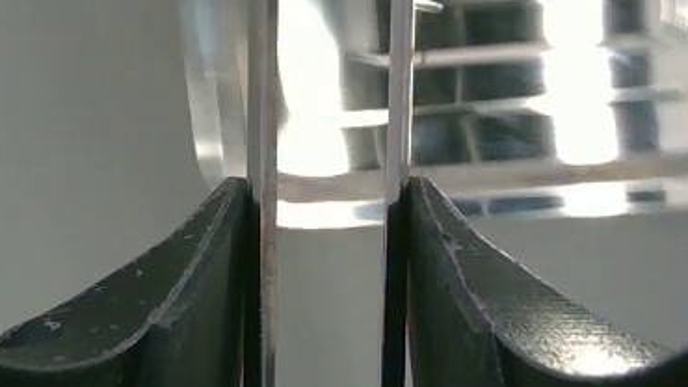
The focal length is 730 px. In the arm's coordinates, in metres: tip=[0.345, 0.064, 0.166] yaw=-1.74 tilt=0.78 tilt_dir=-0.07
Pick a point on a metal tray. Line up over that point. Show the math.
Metal tray: pixel (648, 40)
Spot straight below the gripper: (371, 105)
Offset right in the image ≈ 0.109 m
Offset up in the image ≈ 0.028 m
Image right, in the arm's axes = (cos(yaw), sin(yaw)) = (cos(-1.74), sin(-1.74)) = (-0.168, -0.986)
Image up, in the arm's axes = (-sin(yaw), cos(yaw)) = (0.986, -0.168)
Move = offset right × image right + offset up × image up = 0.109 × (-0.168, -0.986) + 0.028 × (0.986, -0.168) = (0.009, -0.112) m
Goal = tip + move = (0.345, 0.064) + (0.009, -0.112) = (0.354, -0.048) m
Length of the move = √(0.009² + (-0.112)²) = 0.112 m
Lined up already (within 0.02 m)? 0.112 ≥ 0.02, so no
